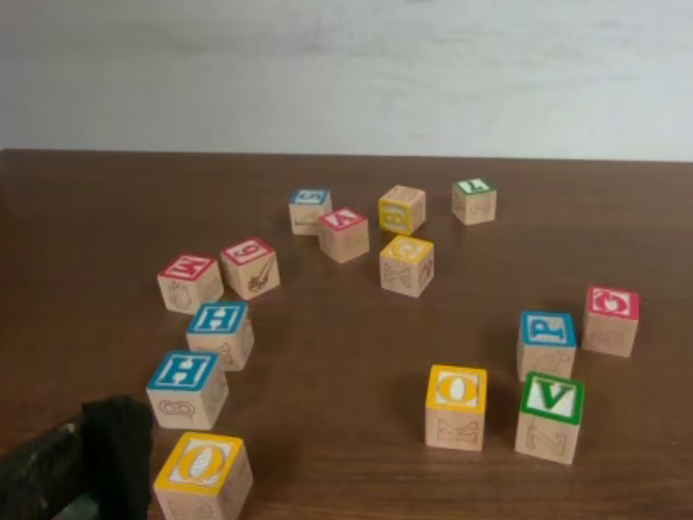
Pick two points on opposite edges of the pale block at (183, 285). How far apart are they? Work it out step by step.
True size ≈ 4.0 cm
Opposite edges: (163, 296), (217, 269)
Size in pixels = √((217 - 163)² + (296 - 269)²) = 60 px
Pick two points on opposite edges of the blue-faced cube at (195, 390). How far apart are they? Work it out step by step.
True size ≈ 4.2 cm
Opposite edges: (148, 390), (227, 390)
Size in pixels = 227 - 148 = 79 px
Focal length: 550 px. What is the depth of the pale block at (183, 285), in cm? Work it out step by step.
Distance = focal length × true size / size in pixels = 550 × 4.0 / 60 = 36.7 cm
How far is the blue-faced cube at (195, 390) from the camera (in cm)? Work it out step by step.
Distance = focal length × true size / size in pixels = 550 × 4.2 / 79 = 29.2 cm
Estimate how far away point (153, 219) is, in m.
0.51
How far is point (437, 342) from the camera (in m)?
0.36
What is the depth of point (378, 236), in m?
0.47
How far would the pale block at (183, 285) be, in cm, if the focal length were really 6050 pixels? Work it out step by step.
Distance = focal length × true size / size in pixels = 6050 × 4.0 / 60 = 403.3 cm
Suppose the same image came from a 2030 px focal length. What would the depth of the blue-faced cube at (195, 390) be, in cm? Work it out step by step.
Distance = focal length × true size / size in pixels = 2030 × 4.2 / 79 = 107.9 cm
